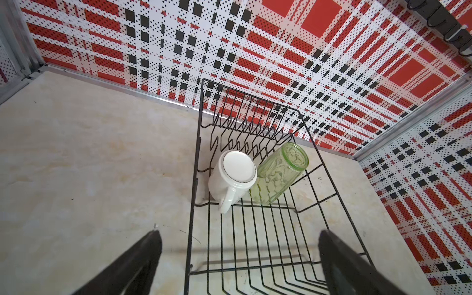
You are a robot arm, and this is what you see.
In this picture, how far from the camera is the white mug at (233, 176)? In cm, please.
Roughly 30.5 centimeters
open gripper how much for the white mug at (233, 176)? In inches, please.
Roughly 2.8 inches
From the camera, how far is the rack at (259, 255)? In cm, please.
Roughly 34.5 centimeters
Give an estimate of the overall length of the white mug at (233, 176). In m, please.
Roughly 0.105 meters
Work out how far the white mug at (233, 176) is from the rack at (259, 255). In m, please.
Roughly 0.173 meters
